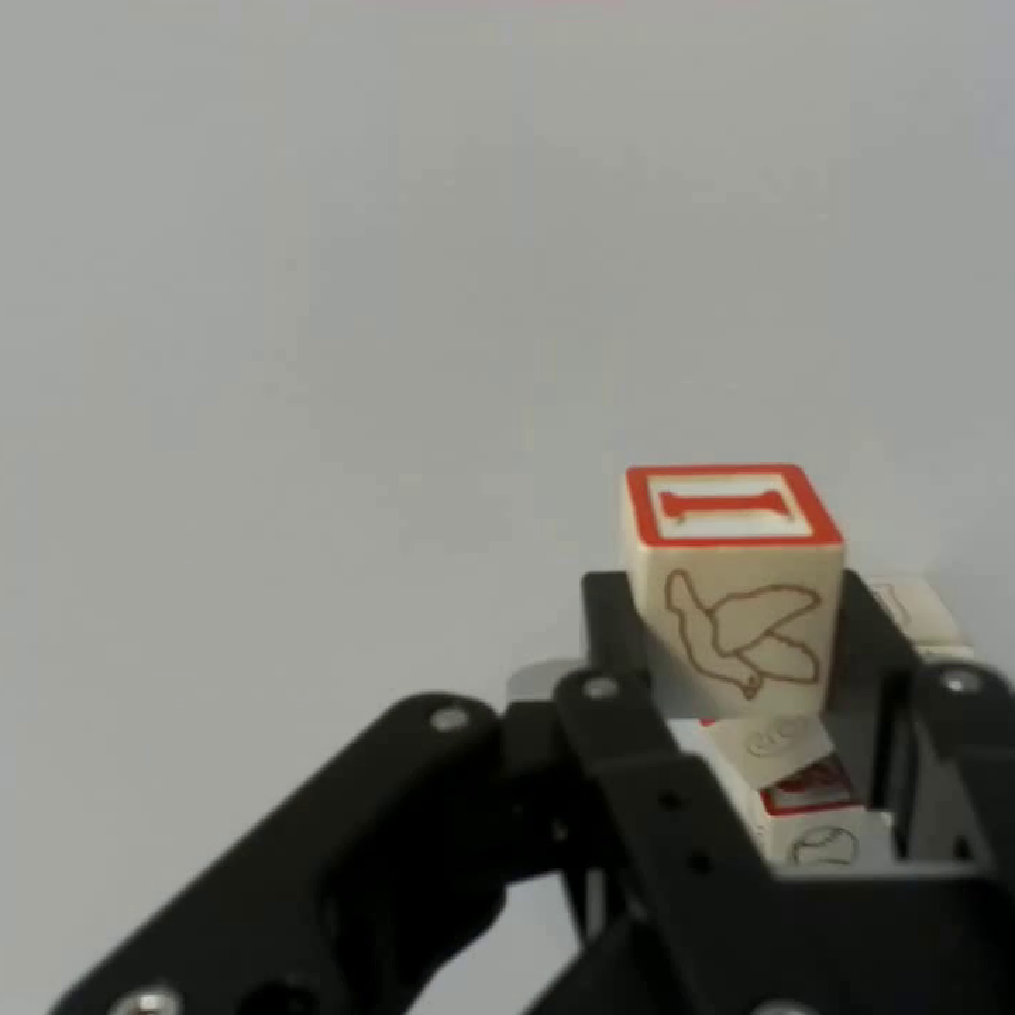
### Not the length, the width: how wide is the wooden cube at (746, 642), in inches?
About 1.1 inches.

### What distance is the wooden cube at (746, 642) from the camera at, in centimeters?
About 14.9 centimeters.

